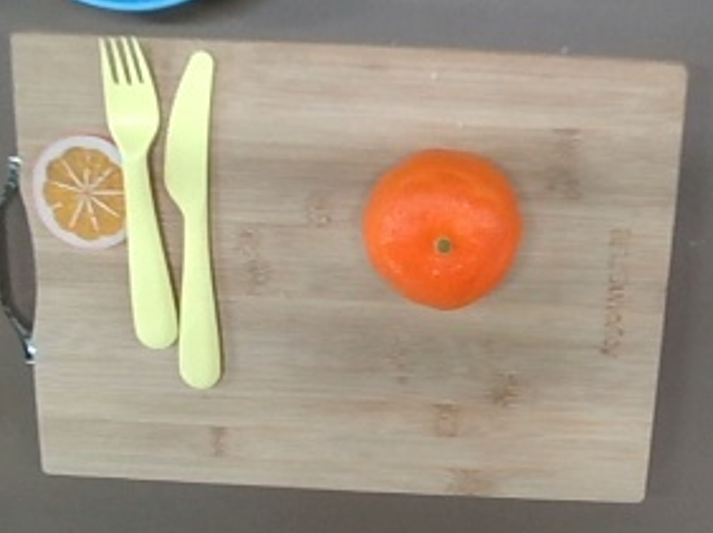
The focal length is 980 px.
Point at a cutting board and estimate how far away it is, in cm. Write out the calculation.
Location: (517, 395)
Opposite edges: (35, 251), (666, 284)
Size in pixels = sqrt((666 - 35)^2 + (284 - 251)^2) = 632 px
Physical size ≈ 32.7 cm
Depth = focal length * physical size / size in pixels = 980 * 32.7 / 632 = 50.7 cm
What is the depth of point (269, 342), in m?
0.516
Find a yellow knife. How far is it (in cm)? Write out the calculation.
Location: (190, 114)
Opposite edges: (187, 62), (196, 387)
Size in pixels = sqrt((196 - 187)^2 + (387 - 62)^2) = 325 px
Physical size ≈ 17.0 cm
Depth = focal length * physical size / size in pixels = 980 * 17.0 / 325 = 51.3 cm
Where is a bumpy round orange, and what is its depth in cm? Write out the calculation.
Location: (443, 223)
Opposite edges: (388, 282), (499, 171)
Size in pixels = sqrt((499 - 388)^2 + (282 - 171)^2) = 157 px
Physical size ≈ 7.2 cm
Depth = focal length * physical size / size in pixels = 980 * 7.2 / 157 = 44.9 cm
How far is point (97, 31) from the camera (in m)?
0.487
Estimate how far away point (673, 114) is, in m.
0.486
